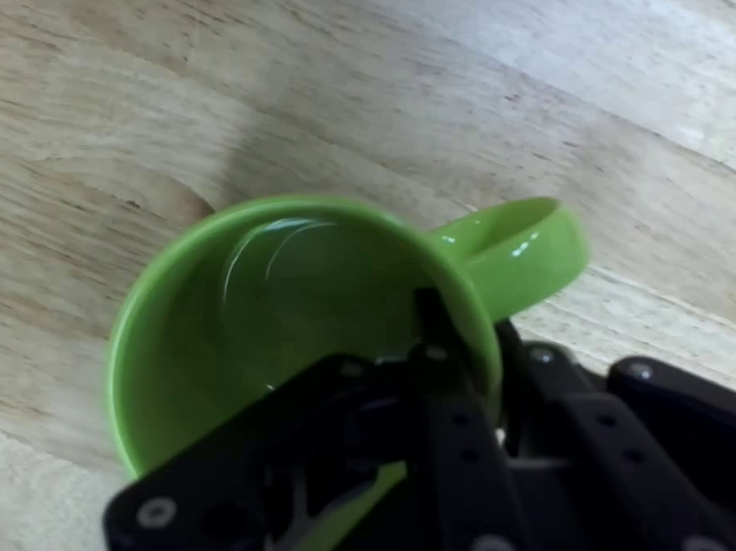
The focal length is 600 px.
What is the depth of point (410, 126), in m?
0.220
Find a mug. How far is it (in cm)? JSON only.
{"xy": [276, 288], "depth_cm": 21.2}
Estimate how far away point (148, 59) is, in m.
0.218
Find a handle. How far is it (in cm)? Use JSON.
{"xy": [515, 242], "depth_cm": 14.8}
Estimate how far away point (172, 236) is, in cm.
22.4
